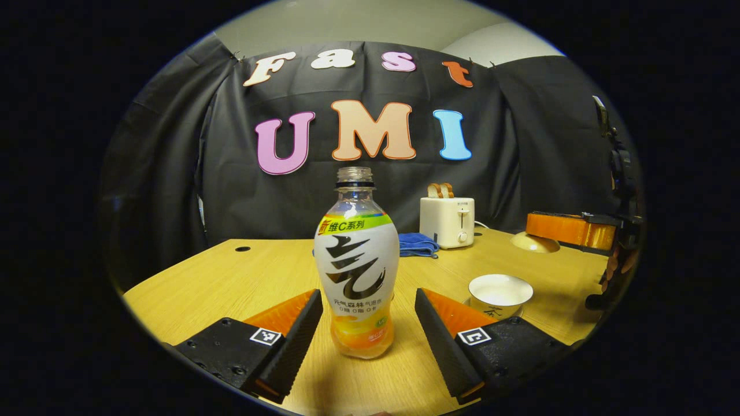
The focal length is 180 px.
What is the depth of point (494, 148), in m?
0.76
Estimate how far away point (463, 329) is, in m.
0.07
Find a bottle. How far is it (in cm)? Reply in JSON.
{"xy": [357, 271], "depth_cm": 11.2}
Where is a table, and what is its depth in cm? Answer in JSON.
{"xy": [232, 277], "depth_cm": 30.3}
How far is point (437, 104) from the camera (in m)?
0.73
